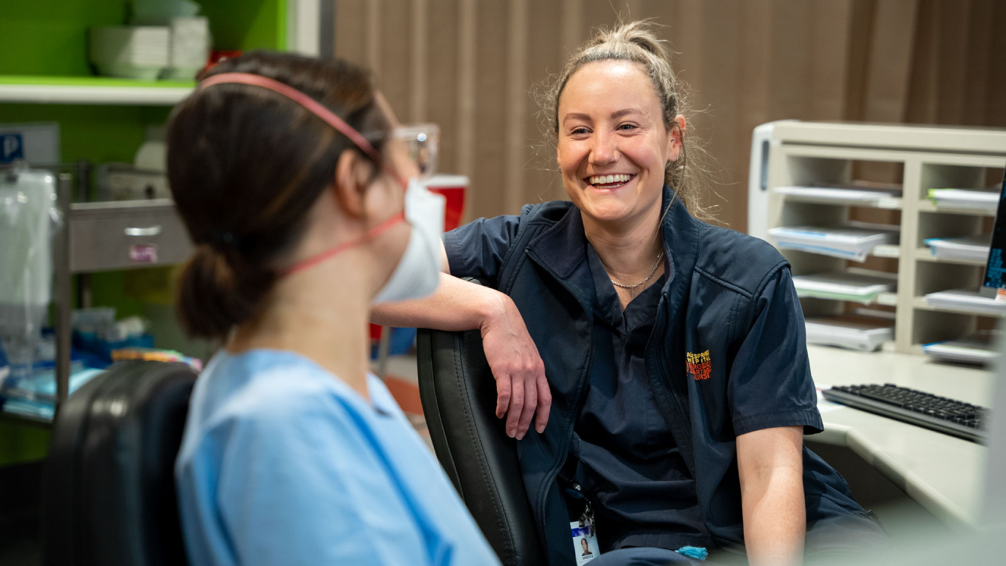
Which one's further back, the white face mask located at (417, 248) or the black computer keyboard located at (913, 408)? the black computer keyboard
